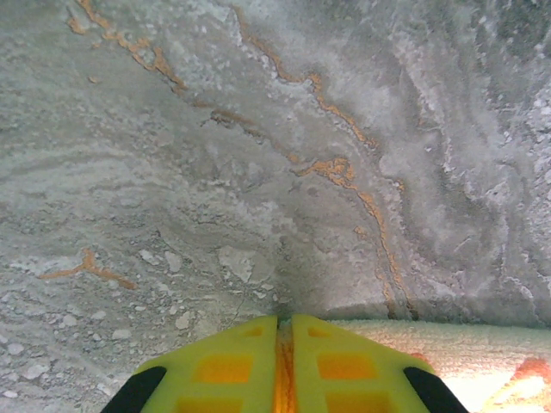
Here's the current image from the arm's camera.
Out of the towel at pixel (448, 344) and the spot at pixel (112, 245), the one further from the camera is the towel at pixel (448, 344).
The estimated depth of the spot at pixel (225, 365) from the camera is 7.1 centimeters.
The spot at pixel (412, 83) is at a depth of 8.2 centimeters.
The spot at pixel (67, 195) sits 7.5 centimeters from the camera.
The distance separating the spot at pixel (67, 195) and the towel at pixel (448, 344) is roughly 11.2 centimeters.
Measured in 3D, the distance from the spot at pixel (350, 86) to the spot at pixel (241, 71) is 2.6 centimeters.
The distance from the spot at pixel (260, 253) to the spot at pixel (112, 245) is 3.5 centimeters.
